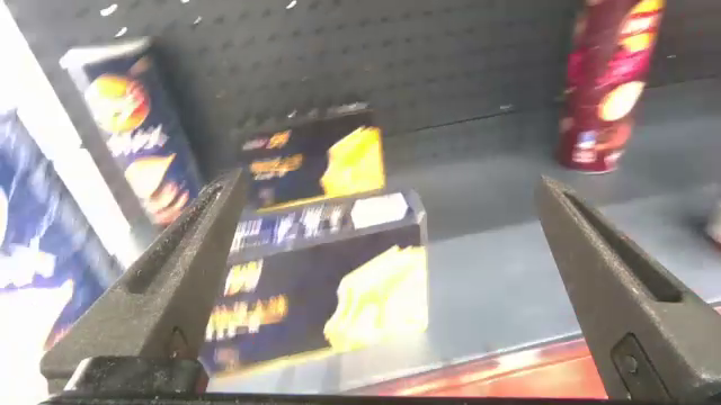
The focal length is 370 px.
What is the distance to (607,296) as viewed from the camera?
0.082m

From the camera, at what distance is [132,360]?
0.060 m

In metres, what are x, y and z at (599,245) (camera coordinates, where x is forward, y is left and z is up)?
(0.086, -0.057, -0.009)

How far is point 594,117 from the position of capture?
411mm

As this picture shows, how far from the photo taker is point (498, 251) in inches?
13.30

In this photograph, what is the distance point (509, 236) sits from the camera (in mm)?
355

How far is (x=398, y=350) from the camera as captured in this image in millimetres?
262

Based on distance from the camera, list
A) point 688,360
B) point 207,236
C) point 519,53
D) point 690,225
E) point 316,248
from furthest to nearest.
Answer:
point 519,53 > point 690,225 > point 316,248 > point 207,236 > point 688,360

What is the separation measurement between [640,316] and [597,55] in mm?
406

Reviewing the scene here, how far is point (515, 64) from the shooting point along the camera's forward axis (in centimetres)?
45.1

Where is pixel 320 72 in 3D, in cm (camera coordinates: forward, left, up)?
(42.2, 4.5, 15.4)

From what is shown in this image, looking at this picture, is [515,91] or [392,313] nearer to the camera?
[392,313]

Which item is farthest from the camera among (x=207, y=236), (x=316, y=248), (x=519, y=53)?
(x=519, y=53)

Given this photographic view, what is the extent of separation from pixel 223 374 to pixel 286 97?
0.303 meters

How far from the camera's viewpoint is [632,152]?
48.6cm

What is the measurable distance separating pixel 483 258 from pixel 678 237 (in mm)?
186

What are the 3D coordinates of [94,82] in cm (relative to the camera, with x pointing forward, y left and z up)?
(32.7, 23.8, 11.2)

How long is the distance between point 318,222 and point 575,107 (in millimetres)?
352

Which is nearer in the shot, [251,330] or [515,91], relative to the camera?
[251,330]

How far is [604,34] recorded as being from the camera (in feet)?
1.212

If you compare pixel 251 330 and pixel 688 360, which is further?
pixel 251 330

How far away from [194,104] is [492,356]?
1.319ft

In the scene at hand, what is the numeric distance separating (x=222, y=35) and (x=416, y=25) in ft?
0.695
